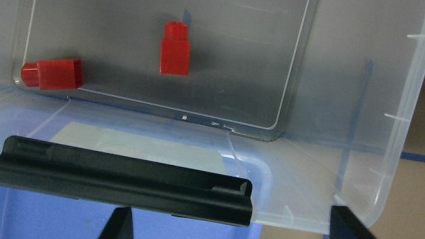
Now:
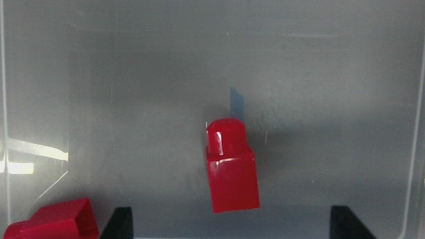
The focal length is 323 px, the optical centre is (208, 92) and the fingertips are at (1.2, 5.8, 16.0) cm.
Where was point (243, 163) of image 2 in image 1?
[182, 46]
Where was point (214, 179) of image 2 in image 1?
[163, 53]
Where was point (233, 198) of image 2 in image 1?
[173, 66]
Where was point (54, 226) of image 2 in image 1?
[60, 63]
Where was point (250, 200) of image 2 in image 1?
[183, 70]
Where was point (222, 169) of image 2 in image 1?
[169, 47]
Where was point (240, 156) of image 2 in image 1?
[181, 41]
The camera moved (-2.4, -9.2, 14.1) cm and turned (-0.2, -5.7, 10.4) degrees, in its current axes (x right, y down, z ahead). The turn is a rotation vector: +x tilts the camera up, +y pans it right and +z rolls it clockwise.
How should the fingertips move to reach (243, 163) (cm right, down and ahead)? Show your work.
In image 1: (182, 46)
Lens distortion: small
Without the rotation = (182, 46) rotated by (0.2, 5.7, -10.4) degrees = (206, 48)
Disparity in y = 48 - 163 = -115 px
Pixels from centre = 48 - 92 = -44 px
Depth = (focal length * move down - pixels from centre * move ahead) / disparity = (323 * (-9.2) - (-44) * 14.1) / (-115) = (-2971.6 - (-620.4)) / (-115) = -2351.2 / (-115) = 20.4 cm
Right of the camera = (x - centre x) * depth / focal length = (243 - 208) * 20.4 / 323 = 2.2 cm
Down from the camera = (y - centre y) * depth / focal length = (163 - 92) * 20.4 / 323 = 4.5 cm
From the fingertips = (right, down, depth) - fingertips = (2.2, 4.5, 20.4) - (1.2, 5.8, 16.0) = (1.0, -1.3, 4.4) cm
Would the fingertips close on that exact spot? no
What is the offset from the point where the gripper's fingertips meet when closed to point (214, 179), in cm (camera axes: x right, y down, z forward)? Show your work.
In image 1: (163, 53)
Lens distortion: small
Without the rotation = (163, 53) rotated by (0.2, 5.7, -10.4) degrees = (189, 58)
Disparity in y = 58 - 179 = -121 px
Pixels from centre = 58 - 92 = -34 px
Depth = (focal length * move down - pixels from centre * move ahead) / disparity = (323 * (-9.2) - (-34) * 14.1) / (-121) = (-2971.6 - (-479.4)) / (-121) = -2492.2 / (-121) = 20.6 cm
Right of the camera = (x - centre x) * depth / focal length = (214 - 208) * 20.6 / 323 = 0.4 cm
Down from the camera = (y - centre y) * depth / focal length = (179 - 92) * 20.6 / 323 = 5.5 cm
From the fingertips = (right, down, depth) - fingertips = (0.4, 5.5, 20.6) - (1.2, 5.8, 16.0) = (-0.8, -0.3, 4.6) cm
Would the fingertips close on that exact spot? no
